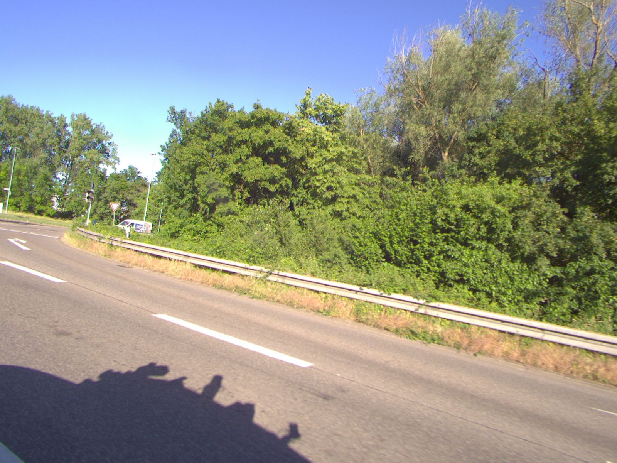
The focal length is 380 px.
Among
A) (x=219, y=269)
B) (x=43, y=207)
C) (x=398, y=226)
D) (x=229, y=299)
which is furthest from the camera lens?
(x=43, y=207)

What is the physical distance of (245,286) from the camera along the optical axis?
1038 centimetres

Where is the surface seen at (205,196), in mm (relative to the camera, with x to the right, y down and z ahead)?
(-6314, -2065, 23359)

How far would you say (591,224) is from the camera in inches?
421

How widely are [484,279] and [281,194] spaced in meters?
17.9

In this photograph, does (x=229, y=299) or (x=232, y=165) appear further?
(x=232, y=165)

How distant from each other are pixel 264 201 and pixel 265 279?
14418 mm

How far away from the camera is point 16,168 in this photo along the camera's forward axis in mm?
75427

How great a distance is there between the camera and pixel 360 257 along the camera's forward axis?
12.9 m

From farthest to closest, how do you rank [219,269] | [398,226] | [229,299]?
[398,226]
[219,269]
[229,299]

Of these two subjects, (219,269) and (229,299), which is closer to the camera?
(229,299)

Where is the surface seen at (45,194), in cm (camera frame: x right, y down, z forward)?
(-5406, -740, 7778)

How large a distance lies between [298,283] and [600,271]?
806cm

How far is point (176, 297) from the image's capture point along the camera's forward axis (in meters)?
8.56

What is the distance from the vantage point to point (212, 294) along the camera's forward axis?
33.0 ft

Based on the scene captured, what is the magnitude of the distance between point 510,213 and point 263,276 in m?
7.34

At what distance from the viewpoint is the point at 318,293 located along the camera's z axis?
9808 mm

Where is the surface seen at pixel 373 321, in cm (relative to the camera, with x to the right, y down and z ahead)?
(142, 190, 836)

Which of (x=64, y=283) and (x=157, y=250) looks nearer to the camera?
(x=64, y=283)

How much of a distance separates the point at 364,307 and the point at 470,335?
224 cm

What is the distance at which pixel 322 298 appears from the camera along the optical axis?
9.52 metres

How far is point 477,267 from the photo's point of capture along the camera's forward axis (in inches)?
441

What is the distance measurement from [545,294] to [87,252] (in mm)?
16650
